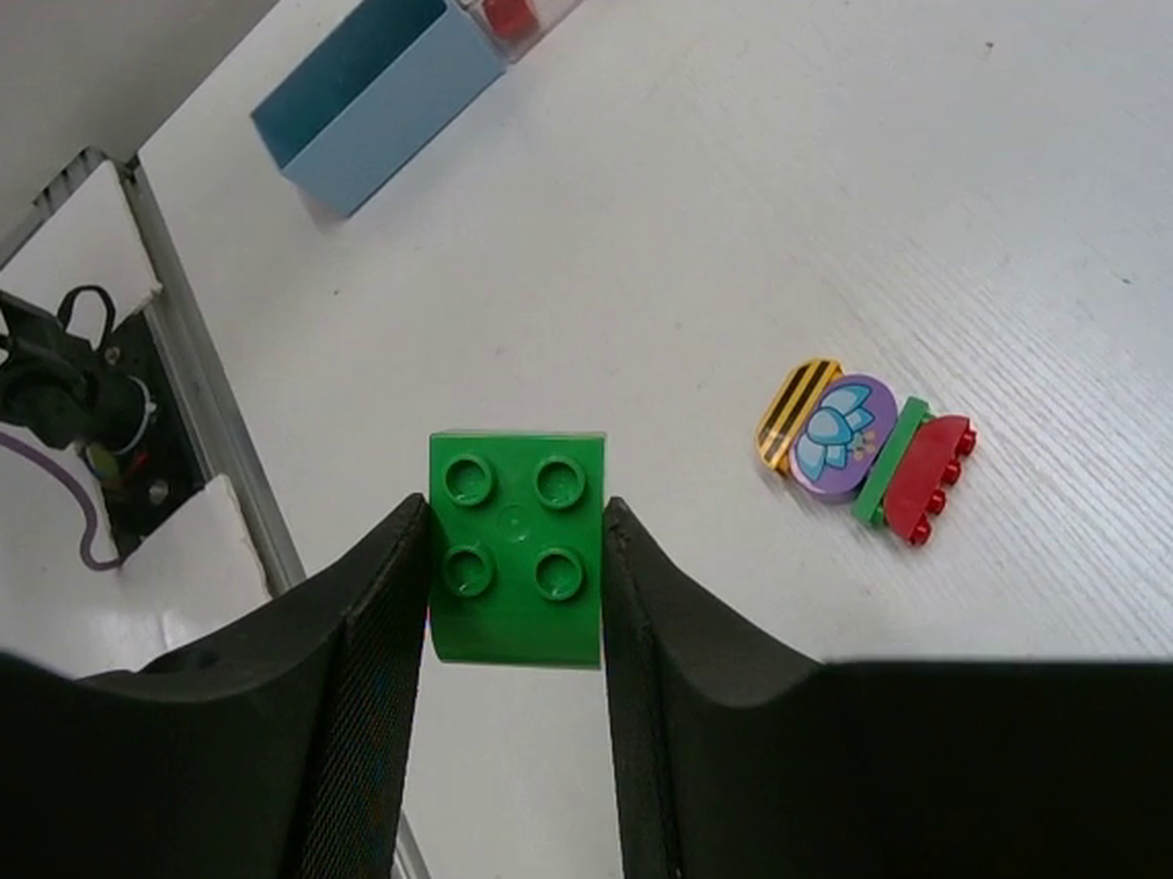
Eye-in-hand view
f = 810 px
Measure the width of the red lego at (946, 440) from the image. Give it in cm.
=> roughly 2.6 centimetres
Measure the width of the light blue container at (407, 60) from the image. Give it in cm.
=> roughly 10.1 centimetres
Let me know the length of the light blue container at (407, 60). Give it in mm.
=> That's around 165 millimetres.
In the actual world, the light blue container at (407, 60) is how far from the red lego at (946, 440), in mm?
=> ~412 millimetres
